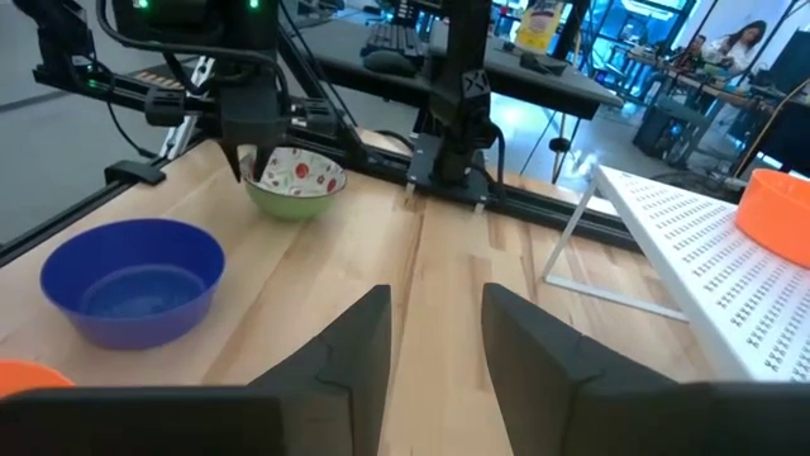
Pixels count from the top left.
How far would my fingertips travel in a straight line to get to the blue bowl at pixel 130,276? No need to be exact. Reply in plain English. The distance from the fingertips to the blue bowl at pixel 130,276 is 347 mm.
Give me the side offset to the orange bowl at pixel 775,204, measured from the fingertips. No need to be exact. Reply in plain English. The sideways correction needed to align the end effector with the orange bowl at pixel 775,204 is 309 mm right.
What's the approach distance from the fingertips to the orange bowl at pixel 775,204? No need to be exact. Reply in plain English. Measured along the approach axis, the fingertips are short of the orange bowl at pixel 775,204 by 243 mm.
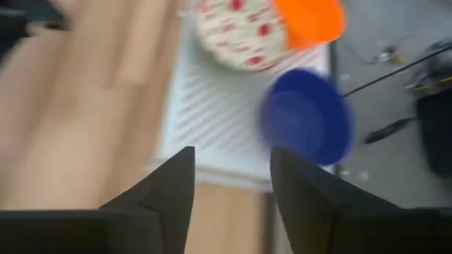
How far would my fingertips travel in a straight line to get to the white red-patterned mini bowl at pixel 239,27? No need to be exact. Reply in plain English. The distance from the fingertips to the white red-patterned mini bowl at pixel 239,27 is 271 mm.
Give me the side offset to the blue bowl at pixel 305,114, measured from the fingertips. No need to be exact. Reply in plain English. The sideways correction needed to align the end effector with the blue bowl at pixel 305,114 is 117 mm right.
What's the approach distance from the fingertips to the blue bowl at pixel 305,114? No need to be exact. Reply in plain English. Measured along the approach axis, the fingertips are short of the blue bowl at pixel 305,114 by 237 mm.
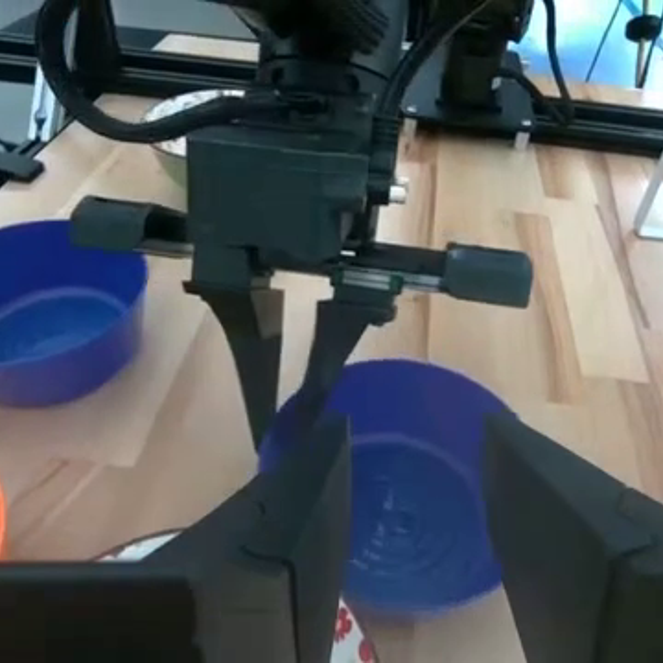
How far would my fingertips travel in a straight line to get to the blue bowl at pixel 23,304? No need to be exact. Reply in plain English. The distance from the fingertips to the blue bowl at pixel 23,304 is 333 mm.
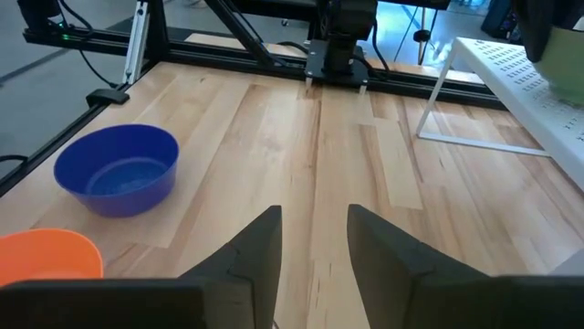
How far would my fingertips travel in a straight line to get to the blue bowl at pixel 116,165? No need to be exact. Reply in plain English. The distance from the fingertips to the blue bowl at pixel 116,165 is 337 mm.
